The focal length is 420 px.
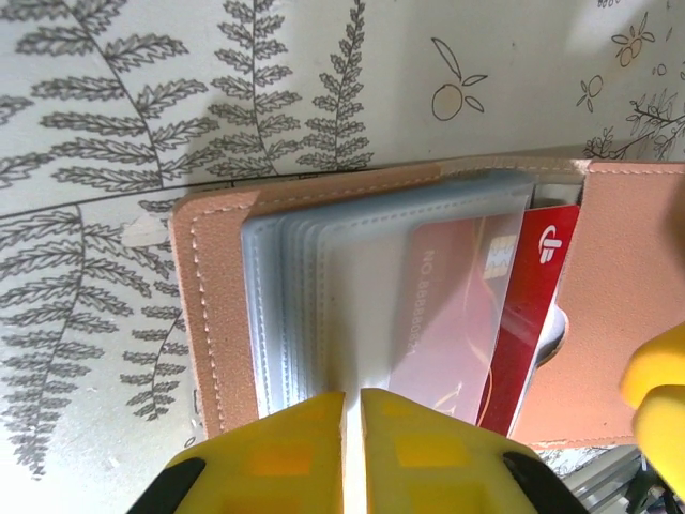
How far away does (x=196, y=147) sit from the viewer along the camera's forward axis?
0.07m

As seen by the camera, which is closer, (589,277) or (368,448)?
(368,448)

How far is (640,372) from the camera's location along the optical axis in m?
0.10

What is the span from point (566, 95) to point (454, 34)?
4.3 cm

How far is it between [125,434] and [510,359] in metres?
0.10

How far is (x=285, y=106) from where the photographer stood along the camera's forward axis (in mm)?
76

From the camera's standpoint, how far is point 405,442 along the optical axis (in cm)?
7.0

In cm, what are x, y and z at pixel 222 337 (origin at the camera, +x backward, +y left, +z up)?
(-8.3, 2.5, -1.6)

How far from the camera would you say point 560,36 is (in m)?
0.10

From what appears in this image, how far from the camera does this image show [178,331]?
0.08m

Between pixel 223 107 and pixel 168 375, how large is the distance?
5.5 centimetres

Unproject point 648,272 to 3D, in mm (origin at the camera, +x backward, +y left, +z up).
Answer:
(-123, -90, -4)

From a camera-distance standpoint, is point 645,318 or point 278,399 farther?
point 645,318

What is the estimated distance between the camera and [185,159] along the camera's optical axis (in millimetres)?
71

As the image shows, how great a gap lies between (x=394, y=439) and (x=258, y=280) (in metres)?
0.04

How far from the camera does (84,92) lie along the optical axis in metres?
0.06

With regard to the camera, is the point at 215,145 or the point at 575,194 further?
the point at 575,194

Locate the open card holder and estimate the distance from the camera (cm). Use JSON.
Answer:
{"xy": [210, 311], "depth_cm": 7.9}
